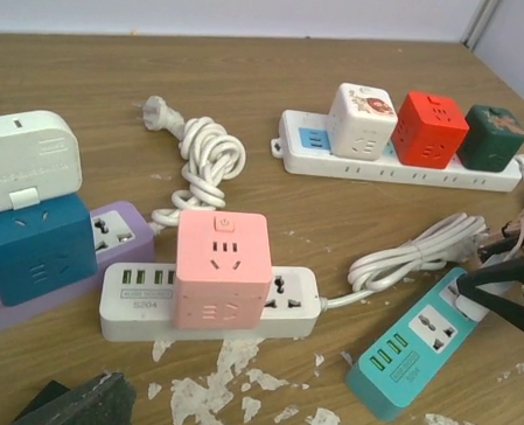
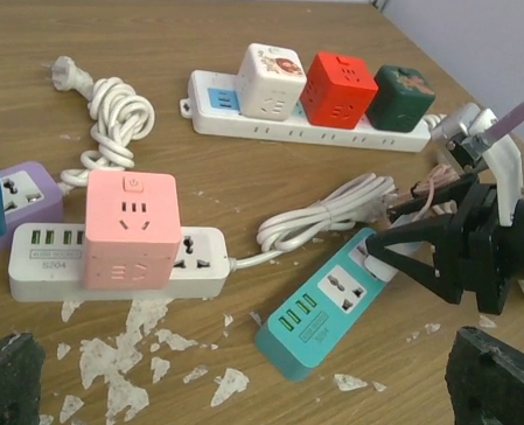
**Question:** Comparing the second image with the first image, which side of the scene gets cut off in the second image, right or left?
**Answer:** left

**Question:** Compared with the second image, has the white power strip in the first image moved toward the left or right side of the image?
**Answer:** right

